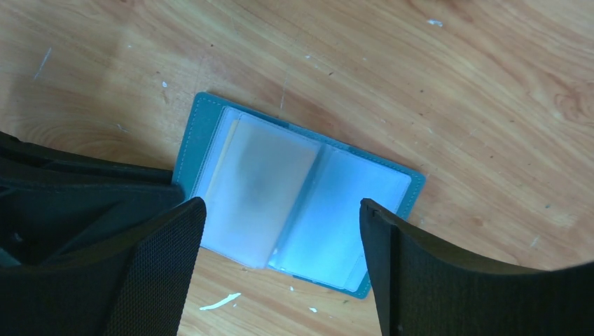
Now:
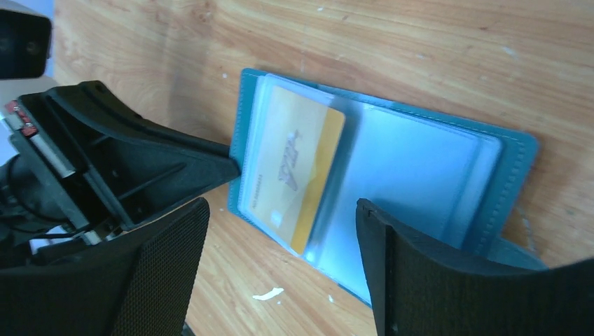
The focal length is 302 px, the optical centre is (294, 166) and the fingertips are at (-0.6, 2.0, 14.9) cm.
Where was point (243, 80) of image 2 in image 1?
[199, 105]
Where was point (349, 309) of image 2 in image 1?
[307, 291]
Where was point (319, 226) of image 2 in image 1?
[283, 237]
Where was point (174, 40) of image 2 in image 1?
[40, 3]
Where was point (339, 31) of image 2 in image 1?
[324, 83]
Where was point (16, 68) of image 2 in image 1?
out of view
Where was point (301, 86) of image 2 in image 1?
[282, 129]
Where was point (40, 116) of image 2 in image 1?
out of view
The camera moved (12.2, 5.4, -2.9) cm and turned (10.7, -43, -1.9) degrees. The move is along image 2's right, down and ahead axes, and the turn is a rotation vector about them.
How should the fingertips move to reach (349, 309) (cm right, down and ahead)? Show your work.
In image 1: (307, 291)
Lens distortion: small
Without the rotation = (307, 291) rotated by (-10.7, 43, 1.9) degrees = (618, 451)
Shift in x = 618 - 349 = 269 px
Pixels from centre = 618 - 294 = 324 px
Depth = (focal length * move right - pixels from centre * move ahead) / shift = (302 * 12.2 - 324 * (-2.9)) / 269 = (3684.4 - (-939.6)) / 269 = 4624 / 269 = 17.2 cm
Right of the camera = (x - centre x) * depth / focal length = (349 - 294) * 17.2 / 302 = 3.1 cm
Down from the camera = (y - centre y) * depth / focal length = (309 - 166) * 17.2 / 302 = 8.1 cm
From the fingertips = (right, down, depth) - fingertips = (3.1, 8.1, 17.2) - (-0.6, 2.0, 14.9) = (3.7, 6.1, 2.3) cm
Would the fingertips close on that exact spot? no
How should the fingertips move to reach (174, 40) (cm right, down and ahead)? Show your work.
In image 1: (40, 3)
Lens distortion: small
Without the rotation = (40, 3) rotated by (-10.7, 43, 1.9) degrees = (319, 96)
Shift in x = 319 - 174 = 145 px
Pixels from centre = 319 - 294 = 25 px
Depth = (focal length * move right - pixels from centre * move ahead) / shift = (302 * 12.2 - 25 * (-2.9)) / 145 = (3684.4 - (-72.5)) / 145 = 3756.9 / 145 = 25.9 cm
Right of the camera = (x - centre x) * depth / focal length = (174 - 294) * 25.9 / 302 = -10.3 cm
Down from the camera = (y - centre y) * depth / focal length = (40 - 166) * 25.9 / 302 = -10.8 cm
From the fingertips = (right, down, depth) - fingertips = (-10.3, -10.8, 25.9) - (-0.6, 2.0, 14.9) = (-9.7, -12.8, 11.0) cm
Would the fingertips close on that exact spot? no
